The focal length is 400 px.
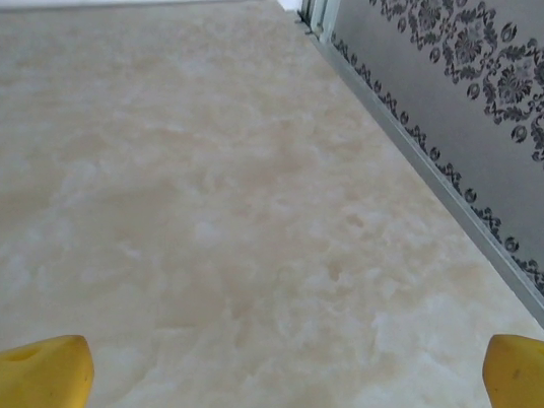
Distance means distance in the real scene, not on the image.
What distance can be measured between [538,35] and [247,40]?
28.0 cm

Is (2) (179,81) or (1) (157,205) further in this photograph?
(2) (179,81)

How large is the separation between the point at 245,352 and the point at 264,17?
0.399m

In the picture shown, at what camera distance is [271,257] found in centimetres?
26.9

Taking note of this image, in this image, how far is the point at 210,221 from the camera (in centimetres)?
28.2

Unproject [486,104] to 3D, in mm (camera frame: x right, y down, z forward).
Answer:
(185, -86, 336)

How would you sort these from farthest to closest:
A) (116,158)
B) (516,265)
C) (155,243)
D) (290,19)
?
(290,19) > (516,265) > (116,158) > (155,243)

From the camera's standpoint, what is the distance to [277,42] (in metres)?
0.448

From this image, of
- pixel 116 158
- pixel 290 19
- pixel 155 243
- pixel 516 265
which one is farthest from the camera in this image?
pixel 290 19

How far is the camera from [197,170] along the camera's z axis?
12.27 inches

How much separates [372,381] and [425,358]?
0.038 m

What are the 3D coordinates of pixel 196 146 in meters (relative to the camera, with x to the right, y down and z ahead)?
(-0.061, -0.047, 0.328)

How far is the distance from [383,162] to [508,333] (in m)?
0.161

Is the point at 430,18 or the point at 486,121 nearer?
the point at 486,121

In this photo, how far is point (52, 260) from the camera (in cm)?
24.9

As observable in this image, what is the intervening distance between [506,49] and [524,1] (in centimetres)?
3.4

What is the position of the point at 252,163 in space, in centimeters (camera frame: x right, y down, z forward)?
(-1.6, -3.2, 32.3)

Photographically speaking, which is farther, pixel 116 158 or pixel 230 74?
pixel 230 74

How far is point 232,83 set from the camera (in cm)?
38.8

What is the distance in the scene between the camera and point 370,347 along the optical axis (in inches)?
9.33

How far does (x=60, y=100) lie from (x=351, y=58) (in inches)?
13.65

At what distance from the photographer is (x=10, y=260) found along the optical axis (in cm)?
24.6

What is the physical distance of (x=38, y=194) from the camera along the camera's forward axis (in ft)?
0.916
